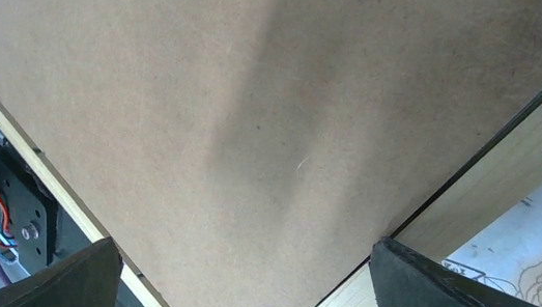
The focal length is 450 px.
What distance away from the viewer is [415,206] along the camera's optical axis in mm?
145

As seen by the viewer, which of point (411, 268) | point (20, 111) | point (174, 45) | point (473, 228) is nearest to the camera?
point (411, 268)

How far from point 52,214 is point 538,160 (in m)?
0.30

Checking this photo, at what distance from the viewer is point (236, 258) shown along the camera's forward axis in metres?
0.20

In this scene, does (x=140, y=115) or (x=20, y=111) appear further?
(x=20, y=111)

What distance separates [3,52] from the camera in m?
0.27

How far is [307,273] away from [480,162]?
3.17 inches

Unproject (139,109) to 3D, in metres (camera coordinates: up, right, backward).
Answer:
(0.021, -0.062, -0.211)

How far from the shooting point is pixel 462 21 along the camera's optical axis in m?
0.12

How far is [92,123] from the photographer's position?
0.775ft

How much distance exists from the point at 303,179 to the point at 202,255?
0.08 meters

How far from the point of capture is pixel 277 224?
18.1cm

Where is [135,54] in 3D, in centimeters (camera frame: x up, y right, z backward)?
(4.4, -6.1, -20.2)

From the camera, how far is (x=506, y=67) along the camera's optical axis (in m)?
0.12

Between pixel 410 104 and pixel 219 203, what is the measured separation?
95 millimetres

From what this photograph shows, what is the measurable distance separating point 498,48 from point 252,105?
3.31 inches

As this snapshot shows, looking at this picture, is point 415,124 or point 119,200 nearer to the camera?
point 415,124

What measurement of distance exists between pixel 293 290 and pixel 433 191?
0.08 m

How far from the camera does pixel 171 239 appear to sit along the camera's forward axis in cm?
22.4

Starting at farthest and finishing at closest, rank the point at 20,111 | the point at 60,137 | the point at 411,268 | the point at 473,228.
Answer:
the point at 20,111 → the point at 60,137 → the point at 473,228 → the point at 411,268

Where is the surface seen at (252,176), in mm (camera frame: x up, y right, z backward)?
(-10, -8, -182)

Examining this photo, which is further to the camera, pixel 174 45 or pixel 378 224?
pixel 174 45

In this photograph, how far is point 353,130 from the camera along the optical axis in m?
0.15
